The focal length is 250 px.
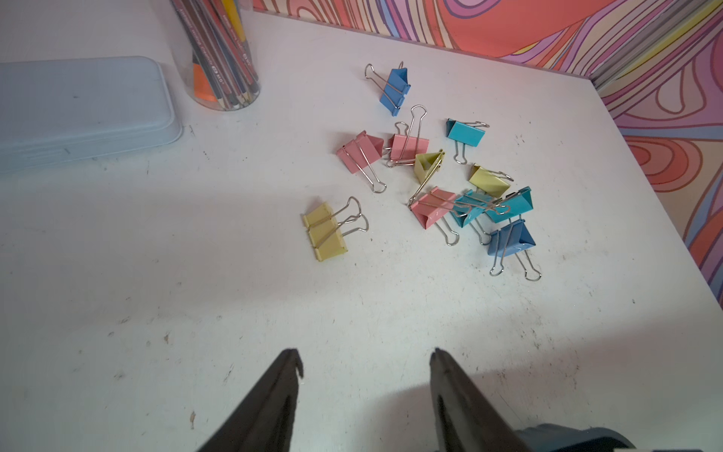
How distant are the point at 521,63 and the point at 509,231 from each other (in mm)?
465

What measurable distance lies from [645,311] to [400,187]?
40.9 cm

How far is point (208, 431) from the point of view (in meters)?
0.20

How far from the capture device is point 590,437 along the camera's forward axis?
8.33 inches

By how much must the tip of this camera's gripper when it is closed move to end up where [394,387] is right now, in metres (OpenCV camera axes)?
(0.031, 0.100, 0.150)

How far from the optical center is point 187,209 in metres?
0.25

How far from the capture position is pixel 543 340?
30.9 cm

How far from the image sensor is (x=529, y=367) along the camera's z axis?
0.29 metres

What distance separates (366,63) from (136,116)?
1.016 ft

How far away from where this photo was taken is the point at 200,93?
0.927ft

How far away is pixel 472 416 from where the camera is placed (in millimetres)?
63

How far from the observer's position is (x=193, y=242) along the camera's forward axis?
24.2 centimetres

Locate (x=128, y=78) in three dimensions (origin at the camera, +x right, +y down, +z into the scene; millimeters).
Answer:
(-233, -133, 250)

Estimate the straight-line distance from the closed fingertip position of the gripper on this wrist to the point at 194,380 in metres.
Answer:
0.19

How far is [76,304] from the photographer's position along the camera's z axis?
203mm

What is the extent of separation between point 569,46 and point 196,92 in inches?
28.53

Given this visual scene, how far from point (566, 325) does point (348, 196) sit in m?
0.32

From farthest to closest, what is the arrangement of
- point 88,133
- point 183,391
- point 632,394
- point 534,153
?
point 534,153 → point 632,394 → point 88,133 → point 183,391

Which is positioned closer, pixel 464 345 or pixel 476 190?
pixel 464 345

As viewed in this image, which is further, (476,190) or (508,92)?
(508,92)

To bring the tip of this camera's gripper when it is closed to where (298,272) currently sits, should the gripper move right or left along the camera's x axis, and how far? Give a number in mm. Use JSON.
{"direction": "left", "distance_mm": 66}

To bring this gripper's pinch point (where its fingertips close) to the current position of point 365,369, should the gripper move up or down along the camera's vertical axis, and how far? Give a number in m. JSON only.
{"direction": "down", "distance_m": 0.083}

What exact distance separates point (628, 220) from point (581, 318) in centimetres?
23.6

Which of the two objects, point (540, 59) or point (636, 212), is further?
point (540, 59)

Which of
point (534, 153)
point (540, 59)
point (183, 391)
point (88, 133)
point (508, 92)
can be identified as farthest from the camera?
point (540, 59)

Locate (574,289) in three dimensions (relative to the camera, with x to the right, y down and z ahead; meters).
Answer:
(0.295, 0.089, 0.351)

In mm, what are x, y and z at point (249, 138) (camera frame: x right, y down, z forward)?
(-133, -92, 298)
